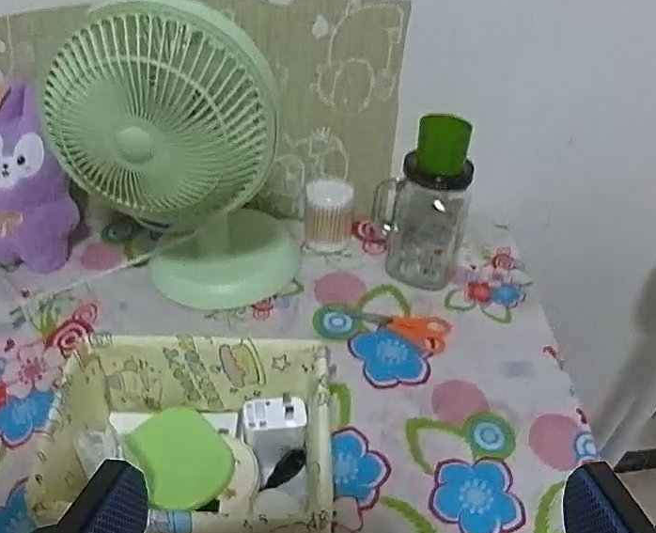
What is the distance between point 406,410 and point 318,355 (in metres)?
0.126

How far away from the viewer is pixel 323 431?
14.61 inches

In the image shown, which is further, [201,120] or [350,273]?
[350,273]

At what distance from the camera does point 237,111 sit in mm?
433

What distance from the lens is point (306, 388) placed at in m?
0.455

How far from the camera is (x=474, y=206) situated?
75.2 centimetres

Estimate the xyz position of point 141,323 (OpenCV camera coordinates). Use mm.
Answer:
(-195, 58, 581)

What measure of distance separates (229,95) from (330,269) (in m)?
0.287

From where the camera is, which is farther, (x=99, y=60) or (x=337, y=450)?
(x=337, y=450)

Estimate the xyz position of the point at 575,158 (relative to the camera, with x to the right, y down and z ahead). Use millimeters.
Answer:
(324, -147, 706)

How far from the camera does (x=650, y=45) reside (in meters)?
0.604

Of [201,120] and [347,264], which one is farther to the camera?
[347,264]

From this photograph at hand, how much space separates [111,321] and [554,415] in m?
0.457

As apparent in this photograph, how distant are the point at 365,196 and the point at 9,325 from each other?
459 millimetres

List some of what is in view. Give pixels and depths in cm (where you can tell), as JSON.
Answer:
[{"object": "round green case", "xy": [180, 458], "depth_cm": 40.1}, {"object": "cotton-swab jar", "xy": [328, 218], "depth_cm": 65.9}, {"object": "white charger", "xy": [276, 420], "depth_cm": 41.7}, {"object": "green desk fan", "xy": [171, 148], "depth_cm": 44.0}, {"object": "green-lidded glass jar", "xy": [431, 213]}, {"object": "purple plush", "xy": [21, 185], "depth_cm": 59.0}]

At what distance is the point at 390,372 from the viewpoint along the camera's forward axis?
0.541 meters

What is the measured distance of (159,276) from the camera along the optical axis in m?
0.628

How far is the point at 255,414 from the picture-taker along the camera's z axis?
1.380 feet
